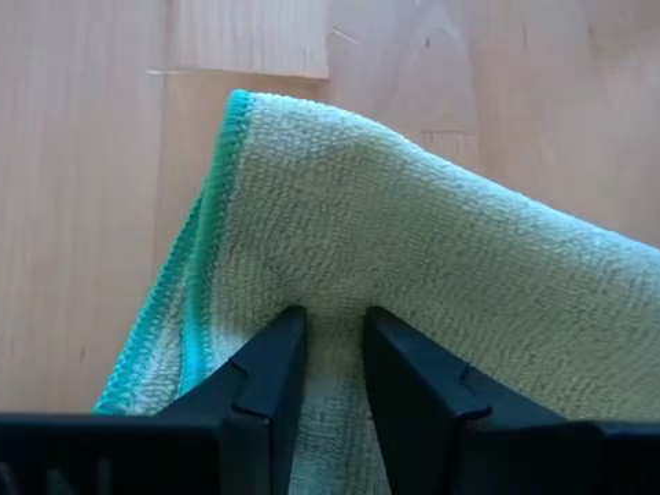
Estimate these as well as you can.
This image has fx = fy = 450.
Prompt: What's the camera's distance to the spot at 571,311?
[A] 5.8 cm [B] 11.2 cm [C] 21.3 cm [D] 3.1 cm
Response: [B] 11.2 cm

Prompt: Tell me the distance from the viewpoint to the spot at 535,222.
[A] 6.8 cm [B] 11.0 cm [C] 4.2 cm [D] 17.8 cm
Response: [B] 11.0 cm

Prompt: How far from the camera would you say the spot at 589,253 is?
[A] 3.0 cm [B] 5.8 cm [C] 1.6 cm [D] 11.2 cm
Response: [D] 11.2 cm

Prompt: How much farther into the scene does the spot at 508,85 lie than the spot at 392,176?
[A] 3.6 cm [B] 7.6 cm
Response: [A] 3.6 cm

